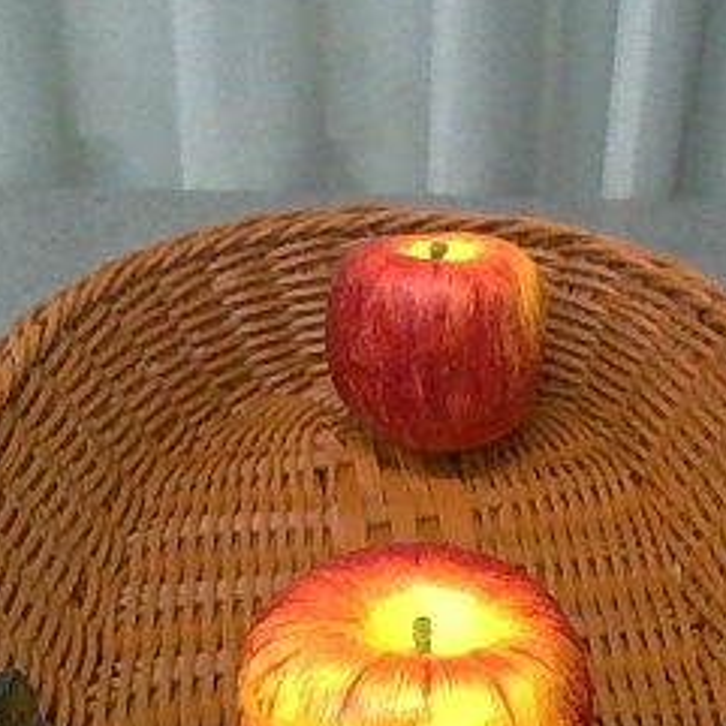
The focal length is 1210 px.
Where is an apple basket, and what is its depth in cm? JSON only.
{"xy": [149, 456], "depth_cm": 39.2}
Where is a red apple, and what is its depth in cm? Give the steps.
Location: (435, 314)
Endpoints: (326, 341), (543, 341)
Size in the image = 543 − 326 = 217 px
Real size ≈ 6.8 cm
Depth = focal length × real size ÷ size in the image = 1210 × 6.8 ÷ 217 = 37.9 cm
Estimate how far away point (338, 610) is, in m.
0.238
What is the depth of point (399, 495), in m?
0.383
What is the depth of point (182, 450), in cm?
40.4
